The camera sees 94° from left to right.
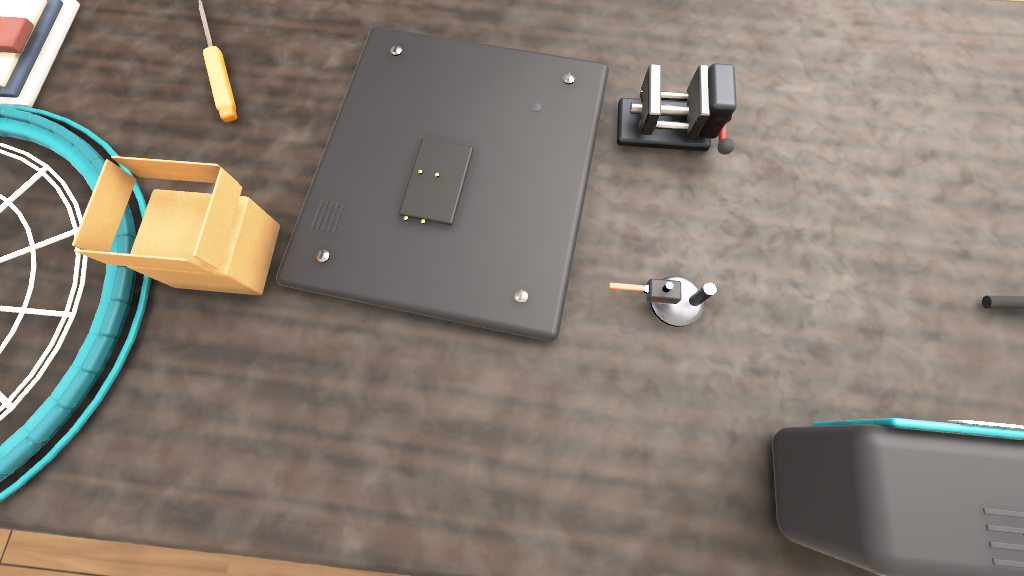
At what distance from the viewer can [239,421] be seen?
62.0 cm

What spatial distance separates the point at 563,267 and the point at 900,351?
45.9 cm

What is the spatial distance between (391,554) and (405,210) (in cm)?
44.0

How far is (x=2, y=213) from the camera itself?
717 mm

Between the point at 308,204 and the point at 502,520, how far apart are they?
50.3 cm

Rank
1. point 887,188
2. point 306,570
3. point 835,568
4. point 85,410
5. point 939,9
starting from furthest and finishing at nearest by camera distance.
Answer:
point 306,570
point 939,9
point 887,188
point 85,410
point 835,568

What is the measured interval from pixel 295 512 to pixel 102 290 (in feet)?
1.337

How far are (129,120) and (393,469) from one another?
699 mm

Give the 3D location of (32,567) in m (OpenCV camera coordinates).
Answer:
(-1.245, 0.726, 1.238)

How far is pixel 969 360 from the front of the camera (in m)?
0.627

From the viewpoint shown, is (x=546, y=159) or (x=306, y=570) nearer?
(x=546, y=159)

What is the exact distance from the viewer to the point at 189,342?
652 millimetres

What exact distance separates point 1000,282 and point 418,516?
0.843 m

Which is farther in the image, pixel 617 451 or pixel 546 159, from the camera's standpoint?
pixel 546 159

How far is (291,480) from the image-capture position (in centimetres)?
59.7

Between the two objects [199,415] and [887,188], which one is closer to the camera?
[199,415]

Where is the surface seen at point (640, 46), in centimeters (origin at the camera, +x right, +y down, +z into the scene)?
(21.3, -40.0, 79.0)

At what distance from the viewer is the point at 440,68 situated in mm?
754

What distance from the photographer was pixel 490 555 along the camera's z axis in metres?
0.568

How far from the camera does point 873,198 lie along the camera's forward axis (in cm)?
70.0

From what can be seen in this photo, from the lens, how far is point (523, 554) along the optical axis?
56.8 centimetres

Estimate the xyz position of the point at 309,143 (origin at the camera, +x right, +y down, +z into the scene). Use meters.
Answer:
(-0.316, -0.226, 0.745)

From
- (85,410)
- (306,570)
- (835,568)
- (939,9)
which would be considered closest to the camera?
(835,568)
